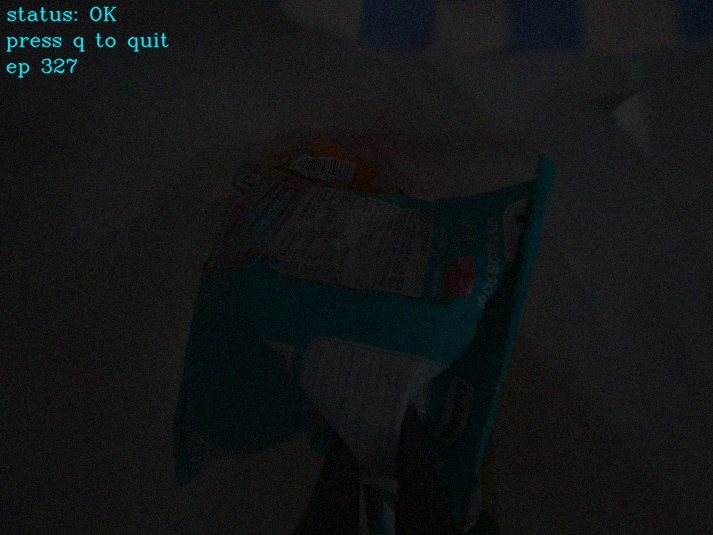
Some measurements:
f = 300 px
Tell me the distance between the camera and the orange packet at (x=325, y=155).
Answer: about 145 millimeters
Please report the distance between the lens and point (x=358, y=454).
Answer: about 75 millimeters
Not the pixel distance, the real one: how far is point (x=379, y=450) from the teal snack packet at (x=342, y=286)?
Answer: about 44 millimeters
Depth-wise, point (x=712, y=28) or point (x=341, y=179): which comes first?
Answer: point (x=712, y=28)
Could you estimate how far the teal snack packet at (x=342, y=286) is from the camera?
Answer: about 98 millimeters
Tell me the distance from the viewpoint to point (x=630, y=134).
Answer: about 86 millimeters
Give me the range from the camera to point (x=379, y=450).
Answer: about 75 millimeters
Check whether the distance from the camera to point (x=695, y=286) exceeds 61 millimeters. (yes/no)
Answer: yes
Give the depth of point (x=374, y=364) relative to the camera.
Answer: about 83 millimeters
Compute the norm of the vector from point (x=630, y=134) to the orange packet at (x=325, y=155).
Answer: about 117 millimeters
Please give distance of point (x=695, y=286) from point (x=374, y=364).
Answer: about 111 millimeters
